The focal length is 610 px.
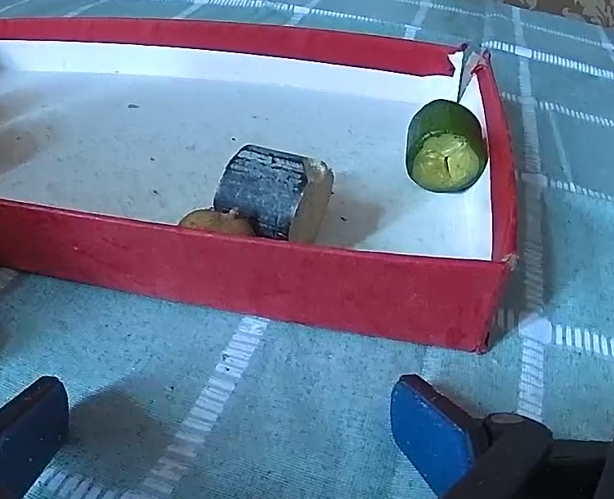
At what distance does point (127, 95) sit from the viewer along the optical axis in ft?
1.030

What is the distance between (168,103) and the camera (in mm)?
307

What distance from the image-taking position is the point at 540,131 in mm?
322

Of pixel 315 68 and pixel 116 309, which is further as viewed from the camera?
pixel 315 68

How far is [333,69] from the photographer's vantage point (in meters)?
0.324

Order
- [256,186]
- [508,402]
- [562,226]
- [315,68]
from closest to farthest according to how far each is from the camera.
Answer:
1. [508,402]
2. [256,186]
3. [562,226]
4. [315,68]

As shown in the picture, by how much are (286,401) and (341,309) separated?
3.2 cm

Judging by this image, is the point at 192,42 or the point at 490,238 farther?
the point at 192,42

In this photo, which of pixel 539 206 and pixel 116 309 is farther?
pixel 539 206

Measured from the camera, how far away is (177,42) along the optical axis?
0.330 meters

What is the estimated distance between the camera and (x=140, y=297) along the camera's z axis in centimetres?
19.4

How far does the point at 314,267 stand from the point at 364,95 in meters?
0.180

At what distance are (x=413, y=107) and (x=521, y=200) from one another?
0.086 m

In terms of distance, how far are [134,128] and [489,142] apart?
165 mm

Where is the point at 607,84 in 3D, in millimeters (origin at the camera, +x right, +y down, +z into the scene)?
(226, -119, 404)

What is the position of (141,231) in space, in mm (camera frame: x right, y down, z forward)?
(-48, -5, 172)

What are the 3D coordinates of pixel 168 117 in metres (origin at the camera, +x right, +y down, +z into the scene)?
(-0.068, -0.066, 0.296)

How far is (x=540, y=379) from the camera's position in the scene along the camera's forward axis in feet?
0.584

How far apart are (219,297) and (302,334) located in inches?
1.11

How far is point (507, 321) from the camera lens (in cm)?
19.8

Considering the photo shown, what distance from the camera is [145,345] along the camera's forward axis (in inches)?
7.03

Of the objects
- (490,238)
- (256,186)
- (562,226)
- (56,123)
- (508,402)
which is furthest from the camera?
(56,123)

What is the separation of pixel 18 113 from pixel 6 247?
0.138 metres
